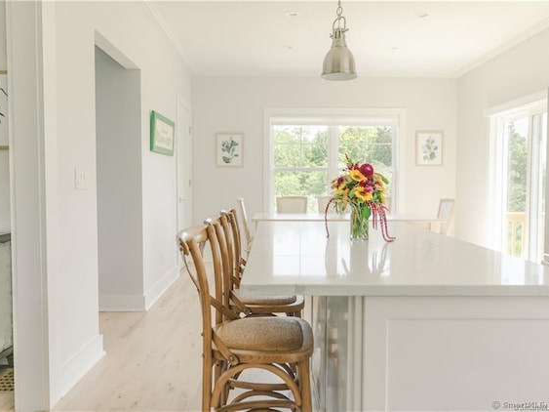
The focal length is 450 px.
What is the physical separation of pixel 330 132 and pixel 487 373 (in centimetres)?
544

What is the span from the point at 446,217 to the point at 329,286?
146 inches

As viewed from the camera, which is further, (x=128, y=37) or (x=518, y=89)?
(x=518, y=89)

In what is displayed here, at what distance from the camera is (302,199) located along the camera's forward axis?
18.2ft

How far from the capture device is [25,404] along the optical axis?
218cm

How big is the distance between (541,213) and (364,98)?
2.84 meters

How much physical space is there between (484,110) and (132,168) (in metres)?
4.23

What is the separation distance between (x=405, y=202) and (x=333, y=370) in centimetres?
511

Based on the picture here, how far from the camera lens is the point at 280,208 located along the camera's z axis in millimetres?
5543

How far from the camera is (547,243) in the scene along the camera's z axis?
2777 millimetres

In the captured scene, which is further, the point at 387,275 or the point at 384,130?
the point at 384,130

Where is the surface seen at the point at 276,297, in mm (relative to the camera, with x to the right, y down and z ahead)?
(10, 447, 2186)

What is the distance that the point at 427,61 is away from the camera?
555 cm

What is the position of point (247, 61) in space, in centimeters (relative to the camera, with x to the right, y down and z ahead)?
(-34, -181, 559)

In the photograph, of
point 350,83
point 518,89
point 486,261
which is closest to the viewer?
point 486,261

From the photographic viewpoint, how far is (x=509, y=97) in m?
4.90

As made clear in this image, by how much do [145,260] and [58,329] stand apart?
1.65 m

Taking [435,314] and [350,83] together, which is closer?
[435,314]

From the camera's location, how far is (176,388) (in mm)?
2387

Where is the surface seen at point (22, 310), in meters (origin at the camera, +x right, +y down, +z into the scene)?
(-1.22, 0.51, 2.19)

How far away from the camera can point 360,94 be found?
6.33 meters

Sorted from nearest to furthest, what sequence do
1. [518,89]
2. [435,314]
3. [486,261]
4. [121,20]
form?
[435,314] < [486,261] < [121,20] < [518,89]

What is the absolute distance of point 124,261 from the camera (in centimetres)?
388
